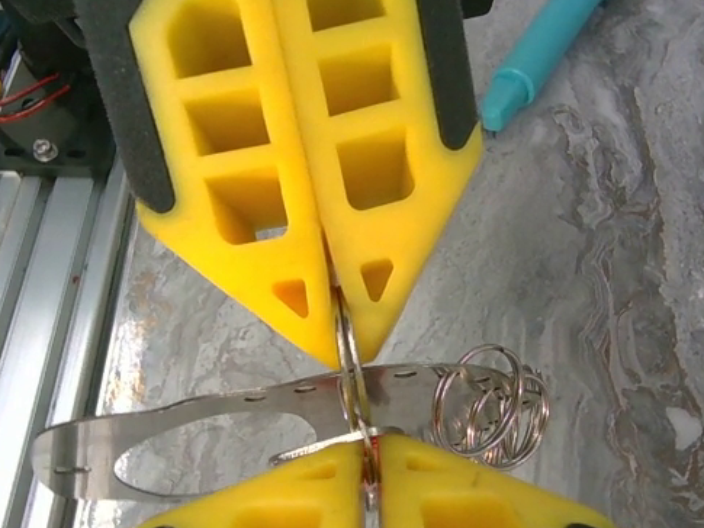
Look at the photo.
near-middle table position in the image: [597, 266]
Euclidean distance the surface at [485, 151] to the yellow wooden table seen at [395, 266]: No yellow wooden table visible
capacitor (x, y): Not in the image
